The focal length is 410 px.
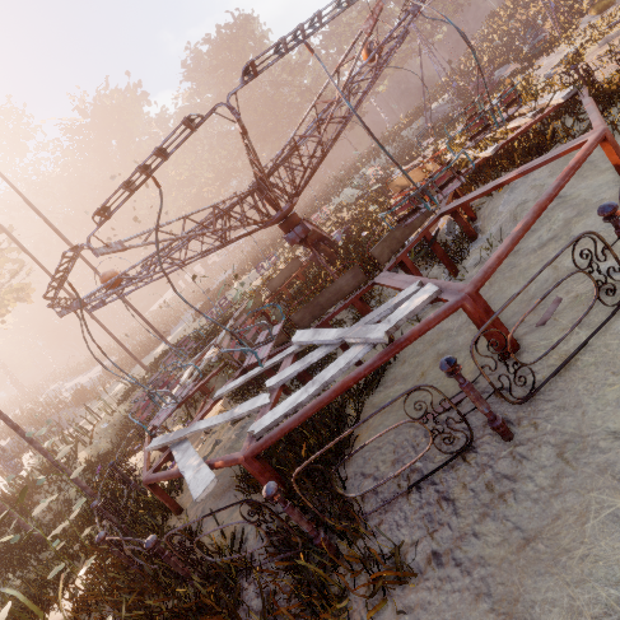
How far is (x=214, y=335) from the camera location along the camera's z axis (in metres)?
16.5

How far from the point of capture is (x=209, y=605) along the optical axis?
435cm

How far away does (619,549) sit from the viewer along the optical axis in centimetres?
253

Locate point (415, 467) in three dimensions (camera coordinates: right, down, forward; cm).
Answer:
(106, 157, 418)

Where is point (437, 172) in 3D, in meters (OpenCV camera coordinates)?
(1.60, -1.75, 5.08)

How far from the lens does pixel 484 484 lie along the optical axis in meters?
3.48

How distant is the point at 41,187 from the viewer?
5297cm

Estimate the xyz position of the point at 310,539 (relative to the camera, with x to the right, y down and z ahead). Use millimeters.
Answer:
(-2, 2238, 4124)

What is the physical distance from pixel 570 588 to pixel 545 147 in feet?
25.6

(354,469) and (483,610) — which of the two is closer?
(483,610)

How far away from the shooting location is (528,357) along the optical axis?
13.9 ft

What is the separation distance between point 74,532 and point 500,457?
10927mm

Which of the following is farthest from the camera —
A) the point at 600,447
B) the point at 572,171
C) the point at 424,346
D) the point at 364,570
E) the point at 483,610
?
the point at 424,346

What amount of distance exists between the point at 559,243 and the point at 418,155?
61.8ft

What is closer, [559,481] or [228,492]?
[559,481]

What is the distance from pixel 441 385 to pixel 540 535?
8.90 ft

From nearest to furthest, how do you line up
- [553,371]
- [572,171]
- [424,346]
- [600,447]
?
[600,447] → [553,371] → [572,171] → [424,346]

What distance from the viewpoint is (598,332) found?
3.91 m

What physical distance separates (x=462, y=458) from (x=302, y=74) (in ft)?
200

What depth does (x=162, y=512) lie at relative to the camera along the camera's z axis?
7.43 m

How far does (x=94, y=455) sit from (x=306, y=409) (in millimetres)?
14011

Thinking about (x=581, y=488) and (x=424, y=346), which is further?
(x=424, y=346)

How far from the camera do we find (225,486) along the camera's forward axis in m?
6.91
